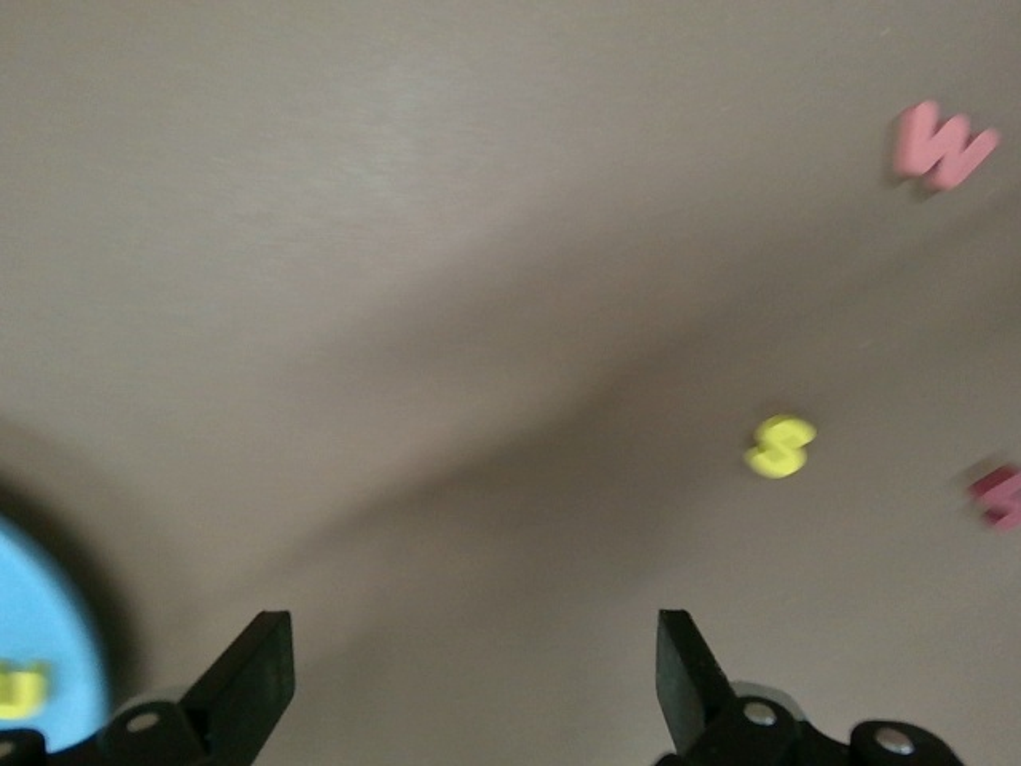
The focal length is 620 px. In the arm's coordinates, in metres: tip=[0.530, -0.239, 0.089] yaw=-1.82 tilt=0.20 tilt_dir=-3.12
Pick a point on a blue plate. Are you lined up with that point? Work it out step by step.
Blue plate: at (55, 690)
Spot straight below the gripper: (477, 476)
Error right in the image ≈ -0.179 m
Error up in the image ≈ -0.082 m
Image right, in the arm's axes = (cos(yaw), sin(yaw)) = (cos(-1.82), sin(-1.82)) = (-0.247, -0.969)
Image up, in the arm's axes = (-sin(yaw), cos(yaw)) = (0.969, -0.247)
Move = error right × image right + error up × image up = -0.179 × (-0.247, -0.969) + (-0.082) × (0.969, -0.247) = (-0.035, 0.194) m
Target = tip + move = (0.530, -0.239) + (-0.035, 0.194) = (0.495, -0.045) m
Distance to move = √((-0.035)² + 0.194²) = 0.197 m
Lined up (within 0.02 m)? 0.197 ≥ 0.02, so no
